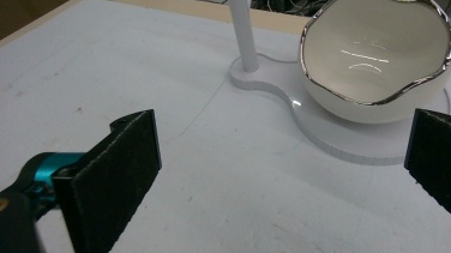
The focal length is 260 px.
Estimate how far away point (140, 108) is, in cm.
34.2
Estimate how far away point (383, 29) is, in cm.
26.9
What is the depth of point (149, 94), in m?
0.357
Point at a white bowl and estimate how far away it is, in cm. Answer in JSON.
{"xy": [378, 38], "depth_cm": 27.9}
